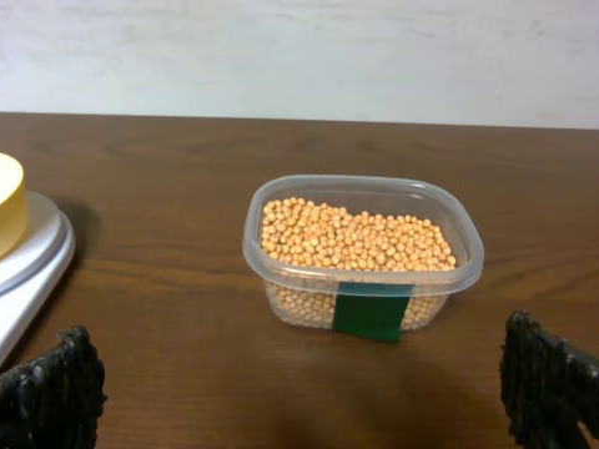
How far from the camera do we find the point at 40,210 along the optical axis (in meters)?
0.338

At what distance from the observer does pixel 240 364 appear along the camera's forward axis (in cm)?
27.3

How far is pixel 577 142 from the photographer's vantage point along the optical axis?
574mm

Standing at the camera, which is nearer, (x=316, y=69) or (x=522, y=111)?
(x=316, y=69)

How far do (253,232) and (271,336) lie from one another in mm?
80

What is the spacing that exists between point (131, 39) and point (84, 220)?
28.1 cm

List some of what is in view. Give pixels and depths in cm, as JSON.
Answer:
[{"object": "green label", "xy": [372, 311], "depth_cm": 27.1}]

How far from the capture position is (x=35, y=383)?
0.076 metres

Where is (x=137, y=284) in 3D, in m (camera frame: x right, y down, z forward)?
(-0.132, 0.049, 0.327)

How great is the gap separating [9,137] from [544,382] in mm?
641

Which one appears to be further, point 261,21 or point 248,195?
point 261,21

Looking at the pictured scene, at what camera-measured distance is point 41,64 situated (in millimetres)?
550

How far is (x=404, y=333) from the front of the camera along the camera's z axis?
29.9 cm

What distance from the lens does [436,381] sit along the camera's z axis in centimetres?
26.9

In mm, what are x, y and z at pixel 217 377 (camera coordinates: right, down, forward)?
(-54, 100, 265)

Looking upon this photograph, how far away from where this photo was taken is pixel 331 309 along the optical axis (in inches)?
10.74

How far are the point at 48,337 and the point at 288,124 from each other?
1.364 ft

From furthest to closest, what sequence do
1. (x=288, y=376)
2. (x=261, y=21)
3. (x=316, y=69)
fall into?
1. (x=316, y=69)
2. (x=261, y=21)
3. (x=288, y=376)
